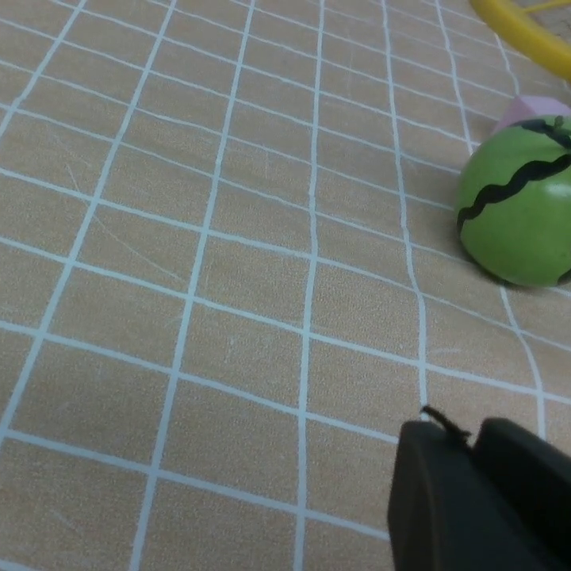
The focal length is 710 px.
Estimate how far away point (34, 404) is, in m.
0.223
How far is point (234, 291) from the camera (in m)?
0.282
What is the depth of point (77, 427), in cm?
22.2
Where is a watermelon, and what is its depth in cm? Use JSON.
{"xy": [549, 193], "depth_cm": 29.3}
